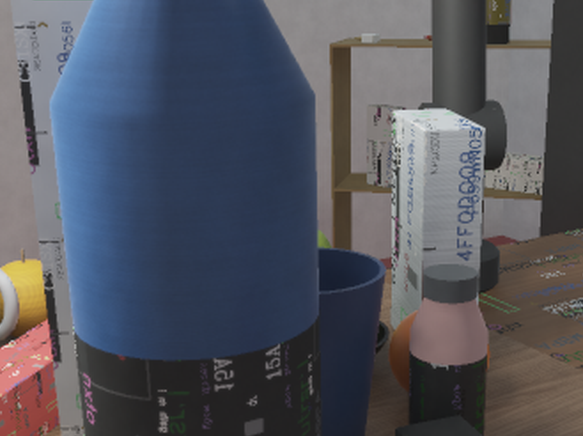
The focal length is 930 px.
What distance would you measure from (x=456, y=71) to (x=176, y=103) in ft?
1.757

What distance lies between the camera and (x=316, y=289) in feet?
1.072

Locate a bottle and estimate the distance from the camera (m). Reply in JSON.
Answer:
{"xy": [449, 350], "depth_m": 0.492}

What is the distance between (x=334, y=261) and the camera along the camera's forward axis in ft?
1.824

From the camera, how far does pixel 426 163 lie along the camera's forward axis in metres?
0.613

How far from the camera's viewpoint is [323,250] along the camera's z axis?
55.7cm

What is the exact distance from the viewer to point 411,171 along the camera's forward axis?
0.646 m

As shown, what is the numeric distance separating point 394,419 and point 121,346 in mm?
316

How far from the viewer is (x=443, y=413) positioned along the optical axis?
19.75 inches

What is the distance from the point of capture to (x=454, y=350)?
1.613 feet

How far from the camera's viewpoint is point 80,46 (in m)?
0.298

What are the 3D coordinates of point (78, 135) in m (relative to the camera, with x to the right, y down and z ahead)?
(-0.065, -0.025, 0.290)

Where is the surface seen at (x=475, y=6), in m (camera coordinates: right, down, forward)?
(0.153, -0.175, 0.771)
